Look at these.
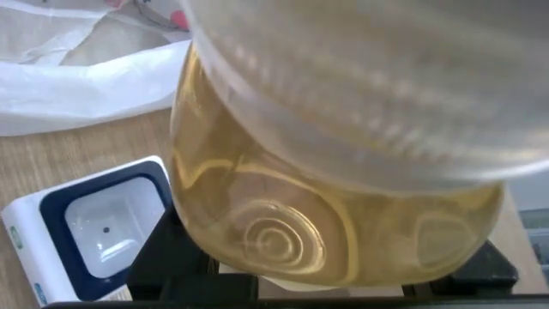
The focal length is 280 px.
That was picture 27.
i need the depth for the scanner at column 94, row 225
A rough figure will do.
around 20 cm
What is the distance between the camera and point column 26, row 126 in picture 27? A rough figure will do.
around 23 cm
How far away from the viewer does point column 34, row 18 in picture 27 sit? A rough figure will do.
around 26 cm
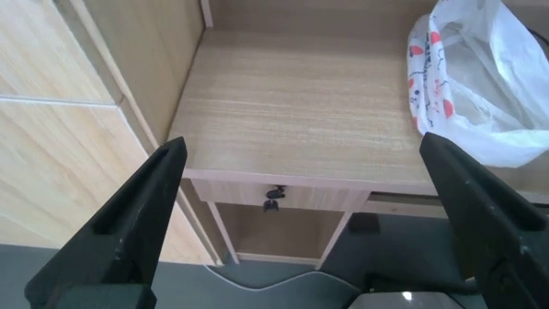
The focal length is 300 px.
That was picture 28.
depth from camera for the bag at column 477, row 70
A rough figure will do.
around 52 cm
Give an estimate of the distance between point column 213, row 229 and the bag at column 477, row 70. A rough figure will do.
around 66 cm
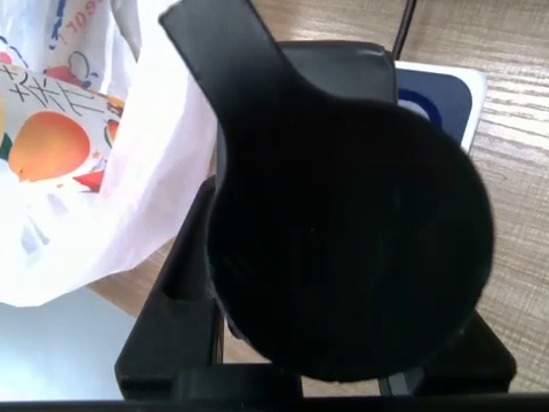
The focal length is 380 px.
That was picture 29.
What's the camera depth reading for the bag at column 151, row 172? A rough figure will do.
around 20 cm
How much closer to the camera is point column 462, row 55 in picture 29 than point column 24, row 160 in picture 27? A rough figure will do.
3 cm
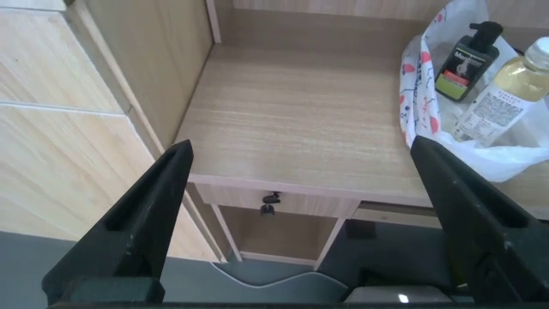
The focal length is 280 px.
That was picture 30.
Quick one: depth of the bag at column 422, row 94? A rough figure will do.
around 43 cm
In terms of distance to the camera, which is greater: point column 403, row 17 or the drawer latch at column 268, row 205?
point column 403, row 17
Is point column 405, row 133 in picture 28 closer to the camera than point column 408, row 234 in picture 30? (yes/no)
yes
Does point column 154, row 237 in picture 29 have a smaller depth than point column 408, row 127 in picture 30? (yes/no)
yes
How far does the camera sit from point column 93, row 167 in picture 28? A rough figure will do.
around 45 cm
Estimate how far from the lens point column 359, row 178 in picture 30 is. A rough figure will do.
around 42 cm
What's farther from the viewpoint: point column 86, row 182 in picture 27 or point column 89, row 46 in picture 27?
point column 89, row 46 in picture 27
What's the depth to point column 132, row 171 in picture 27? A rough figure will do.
around 23 cm
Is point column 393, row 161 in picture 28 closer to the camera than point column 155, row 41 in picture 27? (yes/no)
no
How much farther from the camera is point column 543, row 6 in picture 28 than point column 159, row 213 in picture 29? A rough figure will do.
43 cm
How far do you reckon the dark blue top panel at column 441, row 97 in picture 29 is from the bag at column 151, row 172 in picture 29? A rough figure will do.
around 16 cm
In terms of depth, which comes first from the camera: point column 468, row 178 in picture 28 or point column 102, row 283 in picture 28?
point column 102, row 283 in picture 28
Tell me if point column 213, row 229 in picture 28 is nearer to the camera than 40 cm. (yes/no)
no
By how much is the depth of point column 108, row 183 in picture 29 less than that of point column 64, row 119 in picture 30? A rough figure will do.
16 cm
